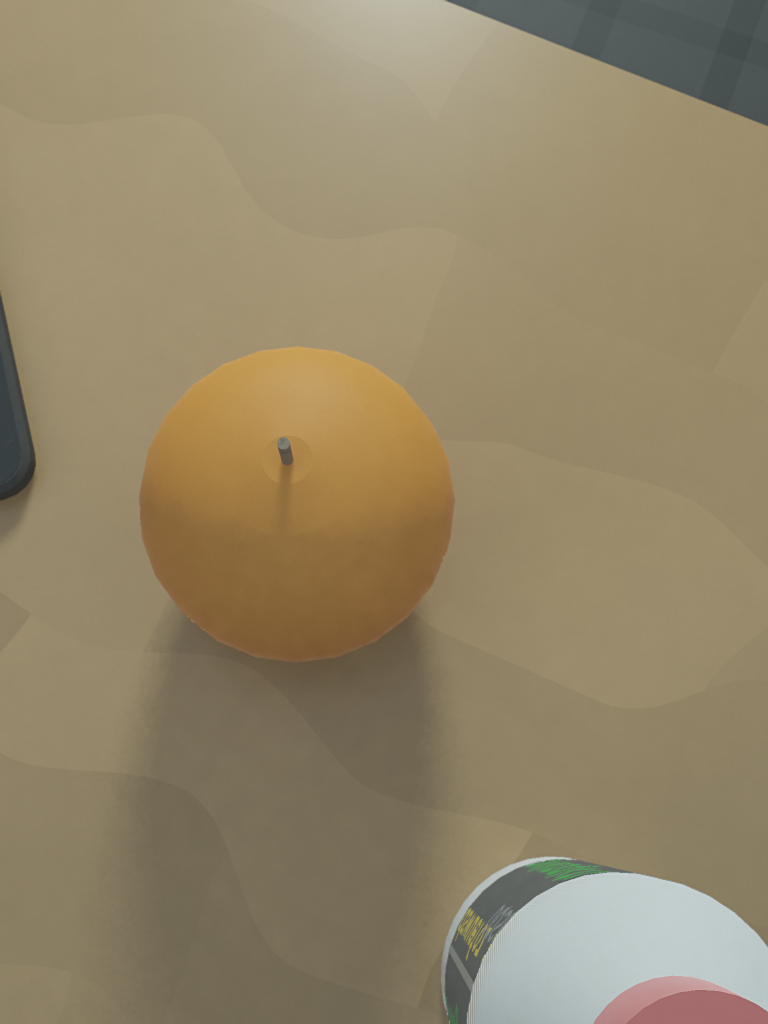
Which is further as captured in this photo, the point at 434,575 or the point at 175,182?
the point at 175,182

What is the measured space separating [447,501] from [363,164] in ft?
0.41

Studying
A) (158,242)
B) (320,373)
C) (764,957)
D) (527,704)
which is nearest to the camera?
(764,957)

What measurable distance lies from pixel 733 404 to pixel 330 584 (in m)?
0.14

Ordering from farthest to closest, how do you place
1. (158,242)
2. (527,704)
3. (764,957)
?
1. (158,242)
2. (527,704)
3. (764,957)

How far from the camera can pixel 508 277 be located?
307 millimetres

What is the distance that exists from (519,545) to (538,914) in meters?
0.12

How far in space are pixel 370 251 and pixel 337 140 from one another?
0.04 metres

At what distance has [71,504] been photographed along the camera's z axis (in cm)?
28.8

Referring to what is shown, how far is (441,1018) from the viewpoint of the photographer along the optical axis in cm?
25.6

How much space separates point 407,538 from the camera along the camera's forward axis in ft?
0.75

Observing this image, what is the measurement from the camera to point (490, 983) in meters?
0.18

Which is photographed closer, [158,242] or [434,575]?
[434,575]

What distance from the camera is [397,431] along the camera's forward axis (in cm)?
23.2

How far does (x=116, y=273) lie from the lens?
0.31 meters

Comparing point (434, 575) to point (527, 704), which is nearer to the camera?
point (434, 575)

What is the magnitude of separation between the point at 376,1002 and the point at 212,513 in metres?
0.12

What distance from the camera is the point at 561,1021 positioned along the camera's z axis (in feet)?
0.53

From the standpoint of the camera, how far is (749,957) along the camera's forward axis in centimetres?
17.2

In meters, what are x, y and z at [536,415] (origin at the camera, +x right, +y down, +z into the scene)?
(0.041, -0.026, 0.296)

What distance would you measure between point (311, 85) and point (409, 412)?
0.452 ft

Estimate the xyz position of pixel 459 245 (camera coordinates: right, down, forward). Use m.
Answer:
(0.021, -0.076, 0.310)

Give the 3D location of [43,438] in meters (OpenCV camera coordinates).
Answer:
(-0.092, -0.020, 0.293)
